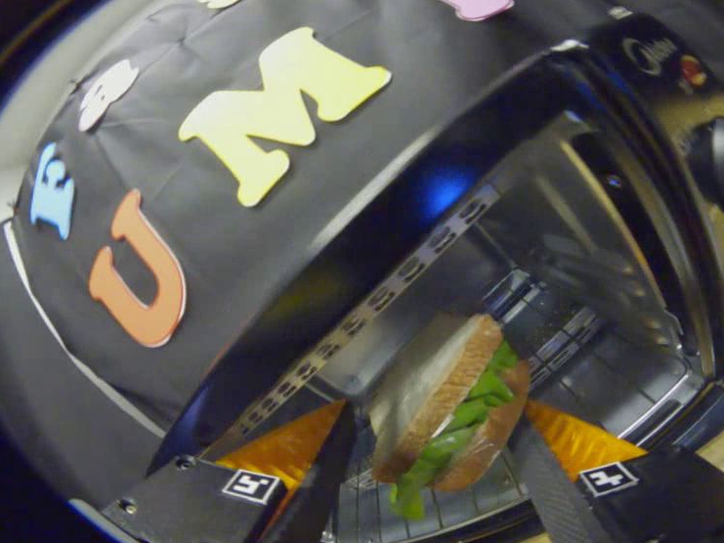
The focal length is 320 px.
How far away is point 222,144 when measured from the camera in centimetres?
49.8

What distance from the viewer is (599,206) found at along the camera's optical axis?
77 millimetres

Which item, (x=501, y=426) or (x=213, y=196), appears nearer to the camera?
(x=501, y=426)

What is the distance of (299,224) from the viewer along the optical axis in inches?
20.12

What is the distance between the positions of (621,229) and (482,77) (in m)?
0.509

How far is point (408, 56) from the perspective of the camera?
1.386 ft

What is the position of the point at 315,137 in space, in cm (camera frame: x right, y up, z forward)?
(-8.7, 25.1, 47.9)

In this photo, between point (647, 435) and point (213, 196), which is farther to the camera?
point (213, 196)

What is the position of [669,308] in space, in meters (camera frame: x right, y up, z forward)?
(0.112, -0.015, 0.074)

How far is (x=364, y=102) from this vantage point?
455 mm

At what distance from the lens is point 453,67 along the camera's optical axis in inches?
16.40

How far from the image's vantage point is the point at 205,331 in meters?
0.526

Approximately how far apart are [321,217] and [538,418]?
0.459 metres

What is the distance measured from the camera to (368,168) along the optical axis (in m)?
0.479

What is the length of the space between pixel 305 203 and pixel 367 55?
324mm

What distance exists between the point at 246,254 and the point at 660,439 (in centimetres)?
58.0
